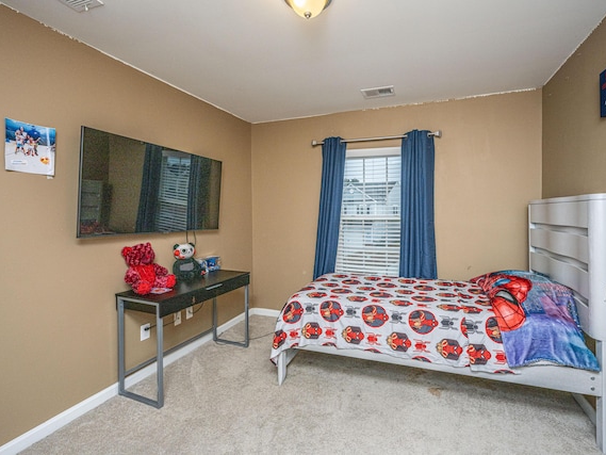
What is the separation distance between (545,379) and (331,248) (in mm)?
2165

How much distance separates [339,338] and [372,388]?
51cm

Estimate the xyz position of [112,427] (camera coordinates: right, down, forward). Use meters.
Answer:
(-1.18, 1.24, 1.96)

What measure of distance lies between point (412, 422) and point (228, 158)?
301cm

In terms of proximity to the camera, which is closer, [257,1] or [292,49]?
[257,1]

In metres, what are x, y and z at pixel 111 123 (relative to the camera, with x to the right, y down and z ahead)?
(-1.40, -0.76, 2.31)

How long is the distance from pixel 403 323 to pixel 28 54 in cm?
282

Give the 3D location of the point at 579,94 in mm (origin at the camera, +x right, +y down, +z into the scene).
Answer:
(1926, -926, 2216)

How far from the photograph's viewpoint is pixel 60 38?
2.00 metres

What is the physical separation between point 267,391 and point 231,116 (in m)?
2.89

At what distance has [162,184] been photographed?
8.48 feet

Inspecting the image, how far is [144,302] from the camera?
215 cm

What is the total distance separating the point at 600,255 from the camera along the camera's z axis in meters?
1.70

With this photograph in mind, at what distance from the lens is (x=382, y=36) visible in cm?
208

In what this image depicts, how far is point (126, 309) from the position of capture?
2389 mm

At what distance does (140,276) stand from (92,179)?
0.75 meters

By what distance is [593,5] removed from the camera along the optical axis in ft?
5.86

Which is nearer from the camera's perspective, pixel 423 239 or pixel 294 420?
pixel 294 420

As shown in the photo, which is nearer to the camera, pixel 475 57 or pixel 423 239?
pixel 475 57

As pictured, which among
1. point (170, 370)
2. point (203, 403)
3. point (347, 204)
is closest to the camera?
point (203, 403)

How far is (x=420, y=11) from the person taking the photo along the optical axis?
71.6 inches

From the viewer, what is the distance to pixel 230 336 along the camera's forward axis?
134 inches

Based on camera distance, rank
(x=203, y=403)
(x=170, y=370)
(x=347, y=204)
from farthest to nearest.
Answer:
1. (x=347, y=204)
2. (x=170, y=370)
3. (x=203, y=403)
